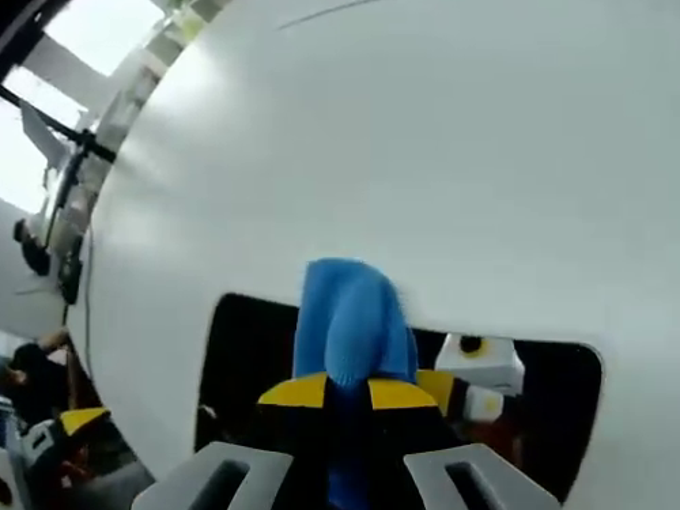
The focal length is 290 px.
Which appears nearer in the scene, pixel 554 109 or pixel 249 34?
pixel 554 109

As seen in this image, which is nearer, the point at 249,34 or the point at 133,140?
the point at 249,34

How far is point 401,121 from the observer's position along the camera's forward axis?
6.80 inches

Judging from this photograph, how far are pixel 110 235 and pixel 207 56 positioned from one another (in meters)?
0.384

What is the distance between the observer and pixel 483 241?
0.429ft

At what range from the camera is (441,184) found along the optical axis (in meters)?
0.149

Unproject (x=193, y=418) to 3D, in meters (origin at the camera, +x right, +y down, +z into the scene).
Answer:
(-0.113, 0.128, 0.176)

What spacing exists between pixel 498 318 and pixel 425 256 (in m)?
0.049

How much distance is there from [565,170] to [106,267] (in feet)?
1.732

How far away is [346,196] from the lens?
173mm

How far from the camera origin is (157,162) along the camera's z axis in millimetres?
334

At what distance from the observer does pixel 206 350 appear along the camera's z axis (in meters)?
0.184

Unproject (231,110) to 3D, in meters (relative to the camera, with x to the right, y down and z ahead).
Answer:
(-0.121, -0.161, 0.275)

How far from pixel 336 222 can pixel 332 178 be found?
32mm

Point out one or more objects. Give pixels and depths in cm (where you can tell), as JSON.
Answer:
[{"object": "blue cloth", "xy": [348, 321], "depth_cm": 11.7}, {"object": "mirror", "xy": [244, 357]}]

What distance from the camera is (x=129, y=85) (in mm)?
2936

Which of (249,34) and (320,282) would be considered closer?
(320,282)

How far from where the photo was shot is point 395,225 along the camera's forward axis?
15.4 centimetres
